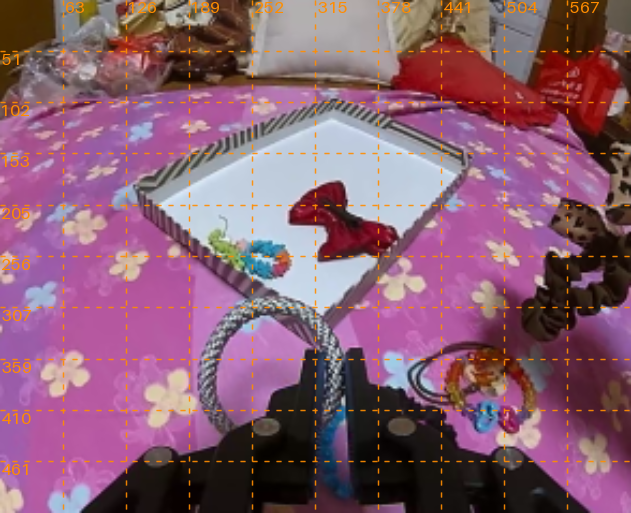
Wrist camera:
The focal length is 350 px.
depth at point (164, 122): 0.484 meters
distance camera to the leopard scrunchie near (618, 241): 0.135 meters
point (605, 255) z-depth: 0.145 meters
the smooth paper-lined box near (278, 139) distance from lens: 0.433 meters
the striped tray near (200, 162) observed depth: 0.350 meters
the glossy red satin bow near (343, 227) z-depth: 0.300 meters
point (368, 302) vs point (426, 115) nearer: Point (368, 302)
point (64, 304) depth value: 0.235 meters
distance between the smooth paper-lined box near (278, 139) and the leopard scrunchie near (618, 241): 0.392 meters
